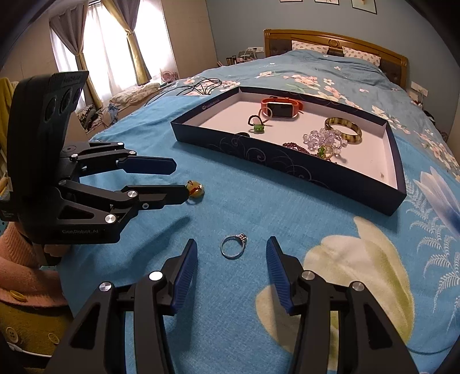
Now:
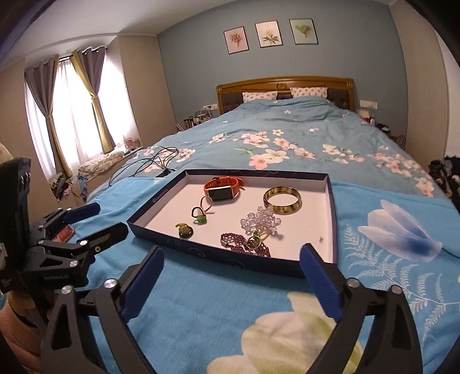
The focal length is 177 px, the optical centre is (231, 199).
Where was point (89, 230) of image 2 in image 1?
[122, 141]
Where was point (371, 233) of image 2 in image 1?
[423, 188]
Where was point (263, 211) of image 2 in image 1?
[327, 131]
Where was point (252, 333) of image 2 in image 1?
[316, 255]
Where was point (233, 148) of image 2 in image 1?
[284, 83]
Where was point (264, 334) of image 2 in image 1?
[330, 259]
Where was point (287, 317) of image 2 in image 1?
[353, 243]
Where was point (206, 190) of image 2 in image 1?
[264, 103]
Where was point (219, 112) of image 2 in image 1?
[265, 55]
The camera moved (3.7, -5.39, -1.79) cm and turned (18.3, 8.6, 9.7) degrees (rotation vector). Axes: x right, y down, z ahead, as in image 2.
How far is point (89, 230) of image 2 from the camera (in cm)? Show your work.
Same point in image 1: (122, 141)
Lens distortion: too large to triangulate
Depth by eye ~ 29.8 cm
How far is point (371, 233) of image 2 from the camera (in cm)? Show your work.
Same point in image 1: (423, 188)
Lens distortion: too large to triangulate
Depth by eye ~ 18.1 cm
